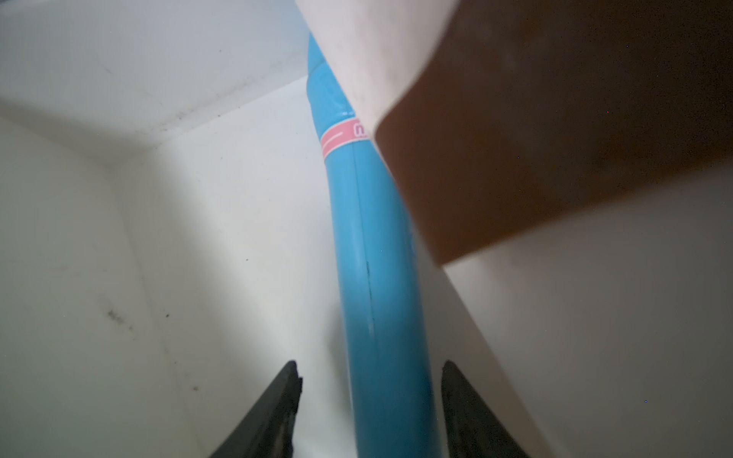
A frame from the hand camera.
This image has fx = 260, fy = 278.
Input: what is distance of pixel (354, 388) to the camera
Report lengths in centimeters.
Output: 8.9 centimetres or so.
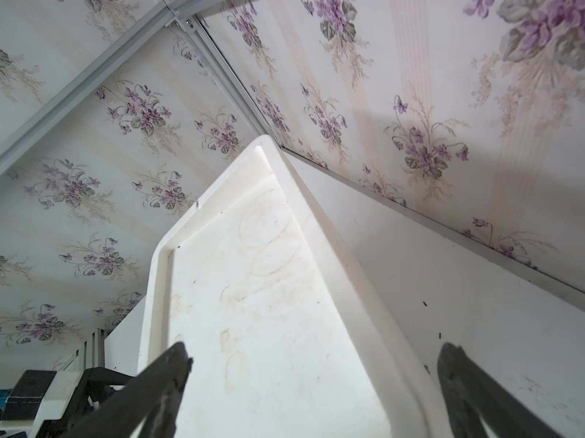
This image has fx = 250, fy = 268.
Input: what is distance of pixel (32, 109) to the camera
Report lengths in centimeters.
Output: 52.2 centimetres or so.
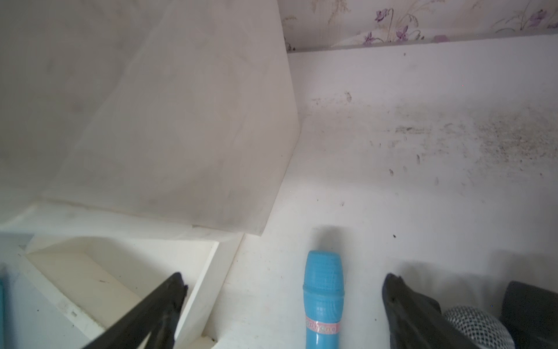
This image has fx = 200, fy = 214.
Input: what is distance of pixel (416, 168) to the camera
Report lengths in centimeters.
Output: 26.3 centimetres or so.
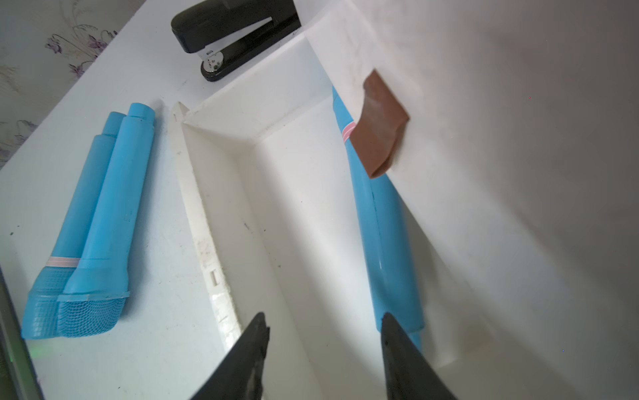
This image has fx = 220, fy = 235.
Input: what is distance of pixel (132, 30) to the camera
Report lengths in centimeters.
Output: 34.8 centimetres or so.
